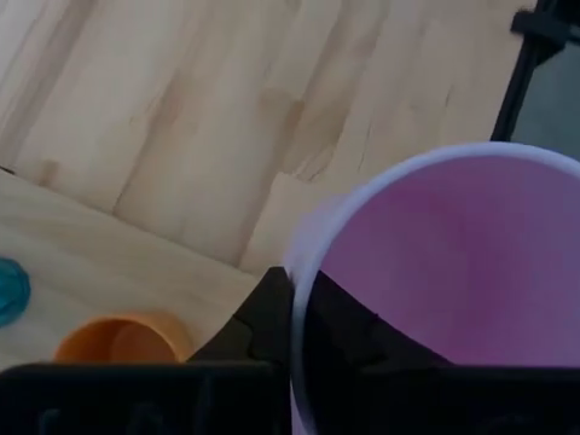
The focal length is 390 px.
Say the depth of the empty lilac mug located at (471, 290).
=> 0.145 m
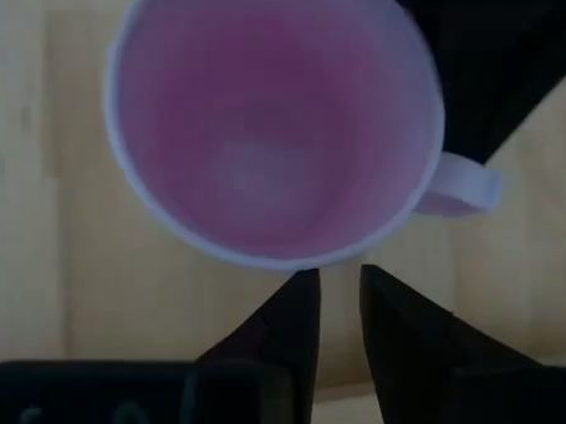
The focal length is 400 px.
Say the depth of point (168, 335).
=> 0.182 m
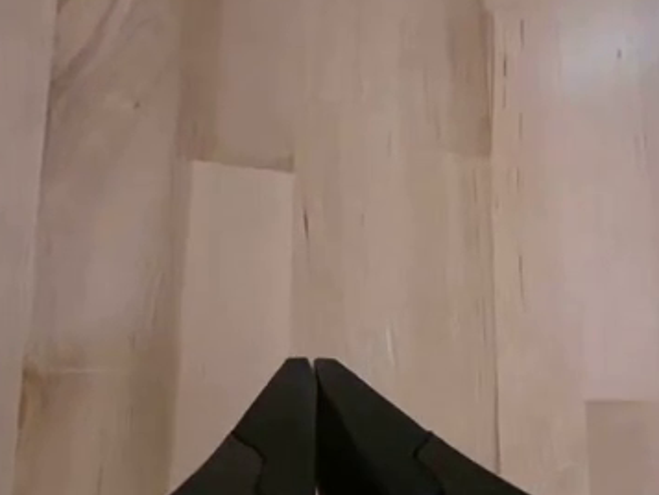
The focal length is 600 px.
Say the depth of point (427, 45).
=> 0.275 m
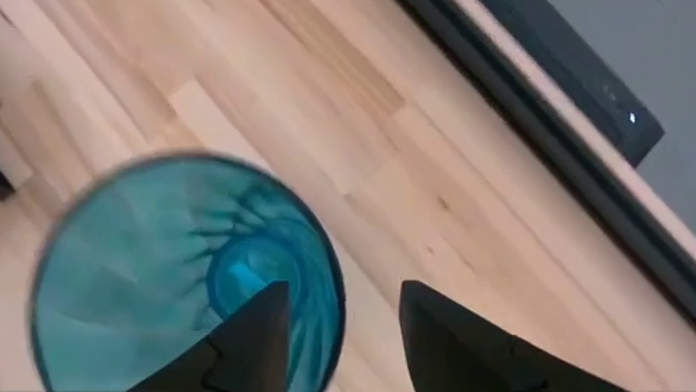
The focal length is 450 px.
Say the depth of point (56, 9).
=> 0.297 m
